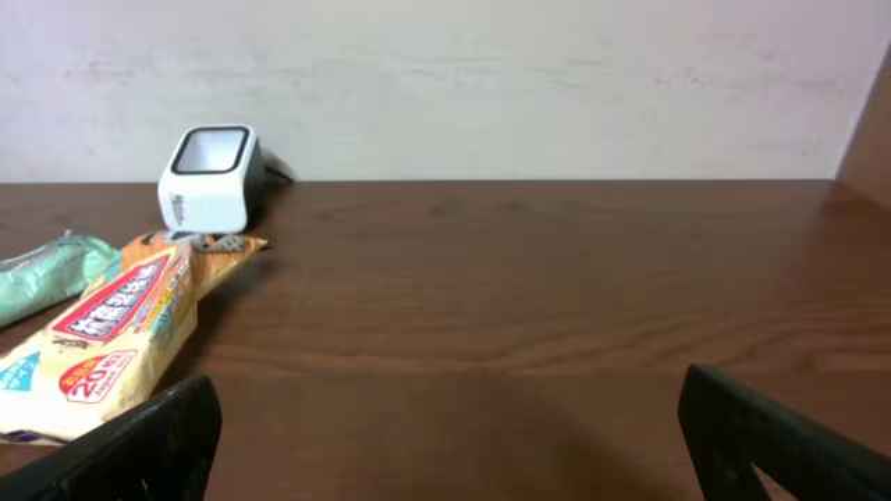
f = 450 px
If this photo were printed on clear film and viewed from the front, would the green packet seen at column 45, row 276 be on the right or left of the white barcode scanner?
left
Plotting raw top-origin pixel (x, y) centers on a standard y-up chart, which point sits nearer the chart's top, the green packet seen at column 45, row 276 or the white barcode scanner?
the green packet
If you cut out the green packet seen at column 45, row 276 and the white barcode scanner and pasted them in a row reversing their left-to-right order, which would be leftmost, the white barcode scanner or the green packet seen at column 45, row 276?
the white barcode scanner
